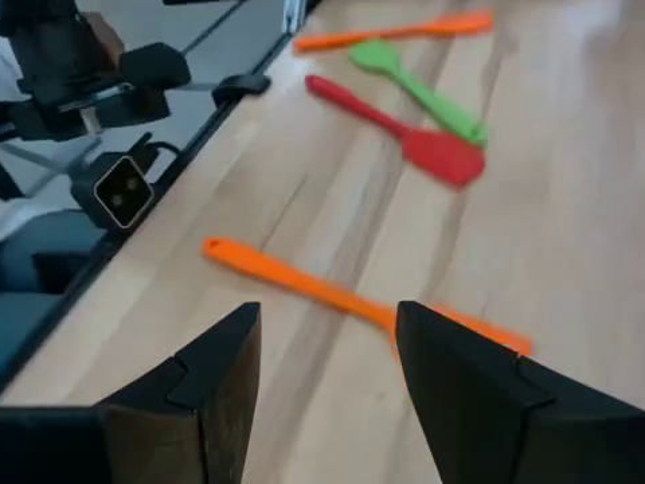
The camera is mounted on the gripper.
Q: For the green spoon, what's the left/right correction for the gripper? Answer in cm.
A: right by 7.8 centimeters
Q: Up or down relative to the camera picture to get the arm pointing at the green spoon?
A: up
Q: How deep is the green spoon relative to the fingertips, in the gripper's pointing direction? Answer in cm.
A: about 37.7 centimeters
